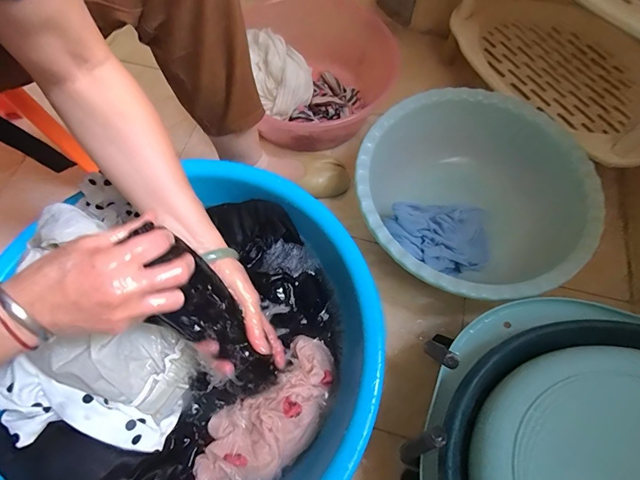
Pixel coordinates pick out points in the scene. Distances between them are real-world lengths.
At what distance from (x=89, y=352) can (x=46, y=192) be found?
459 mm

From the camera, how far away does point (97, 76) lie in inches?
12.34

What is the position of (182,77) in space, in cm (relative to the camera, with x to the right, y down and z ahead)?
(-15.9, -18.7, 41.0)

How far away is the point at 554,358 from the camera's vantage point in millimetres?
385

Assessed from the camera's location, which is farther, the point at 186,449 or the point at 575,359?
the point at 186,449

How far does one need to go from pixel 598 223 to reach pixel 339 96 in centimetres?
50.4

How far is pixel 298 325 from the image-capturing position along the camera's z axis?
1.715 ft

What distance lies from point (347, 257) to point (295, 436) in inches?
9.21

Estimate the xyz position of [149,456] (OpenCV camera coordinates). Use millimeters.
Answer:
(-200, 252, 416)

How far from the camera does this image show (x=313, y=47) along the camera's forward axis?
866mm

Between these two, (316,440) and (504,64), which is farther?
(504,64)

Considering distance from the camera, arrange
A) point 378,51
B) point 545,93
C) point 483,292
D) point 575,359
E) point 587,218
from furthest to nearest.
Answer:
point 378,51 > point 545,93 > point 587,218 > point 483,292 > point 575,359

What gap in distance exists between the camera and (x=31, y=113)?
541 mm

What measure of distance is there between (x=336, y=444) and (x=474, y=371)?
0.629 feet

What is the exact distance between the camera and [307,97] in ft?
2.263

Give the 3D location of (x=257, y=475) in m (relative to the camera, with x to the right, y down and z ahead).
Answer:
(-0.075, 0.285, 0.431)

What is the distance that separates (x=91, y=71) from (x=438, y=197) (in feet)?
1.887

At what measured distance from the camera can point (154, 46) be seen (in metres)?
0.380

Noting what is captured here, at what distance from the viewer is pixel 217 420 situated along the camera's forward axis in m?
0.461

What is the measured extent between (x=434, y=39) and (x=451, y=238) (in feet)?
1.842

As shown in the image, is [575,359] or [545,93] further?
[545,93]

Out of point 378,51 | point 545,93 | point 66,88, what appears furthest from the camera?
point 378,51

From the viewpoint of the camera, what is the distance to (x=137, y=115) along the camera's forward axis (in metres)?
0.339
